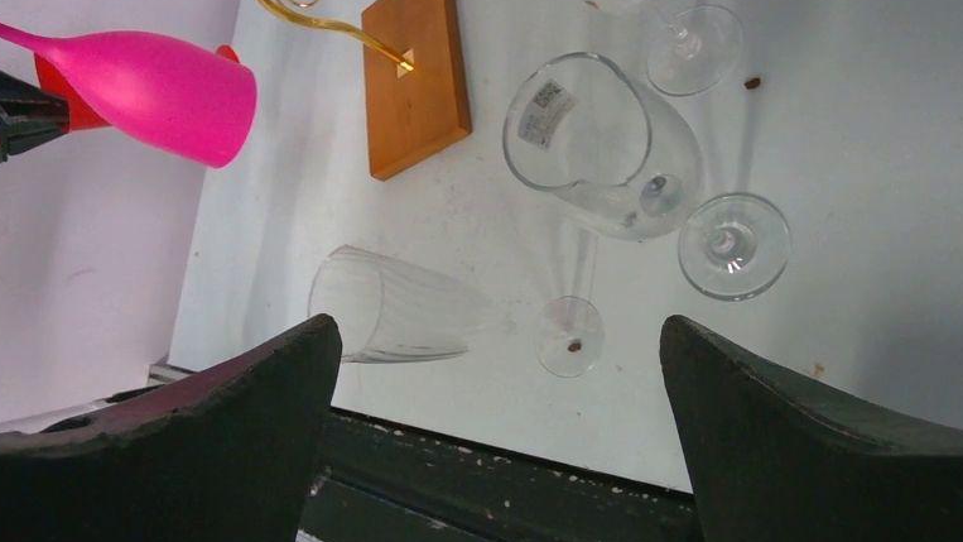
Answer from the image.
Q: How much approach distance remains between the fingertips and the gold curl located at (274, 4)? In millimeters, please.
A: 384 mm.
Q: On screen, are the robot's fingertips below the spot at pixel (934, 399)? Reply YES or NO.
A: NO.
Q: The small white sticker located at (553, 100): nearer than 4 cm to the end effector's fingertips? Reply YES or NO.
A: NO.
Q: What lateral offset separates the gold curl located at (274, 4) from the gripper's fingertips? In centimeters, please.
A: Left: 19.2 cm.
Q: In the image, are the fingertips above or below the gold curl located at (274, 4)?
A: Below.
